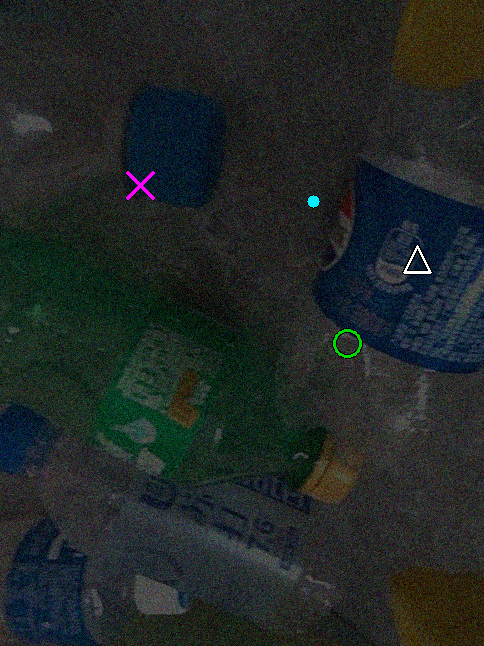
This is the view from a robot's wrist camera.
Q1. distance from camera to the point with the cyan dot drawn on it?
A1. roughly 0.165 meters

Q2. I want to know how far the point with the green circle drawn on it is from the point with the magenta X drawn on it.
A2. roughly 0.072 meters

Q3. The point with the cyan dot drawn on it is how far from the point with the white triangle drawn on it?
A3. roughly 0.060 meters

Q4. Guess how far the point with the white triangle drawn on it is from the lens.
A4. roughly 0.114 meters

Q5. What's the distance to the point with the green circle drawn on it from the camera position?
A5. roughly 0.131 meters

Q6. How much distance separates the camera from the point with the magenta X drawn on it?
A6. roughly 0.132 meters

